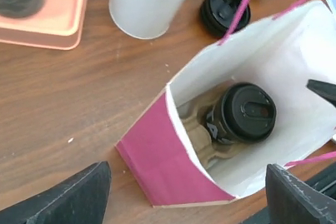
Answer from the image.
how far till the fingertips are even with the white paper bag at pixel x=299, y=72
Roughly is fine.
24 cm
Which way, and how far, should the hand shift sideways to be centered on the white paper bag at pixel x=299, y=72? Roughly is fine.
right 13 cm
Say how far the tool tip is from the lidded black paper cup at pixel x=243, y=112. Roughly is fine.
30 cm
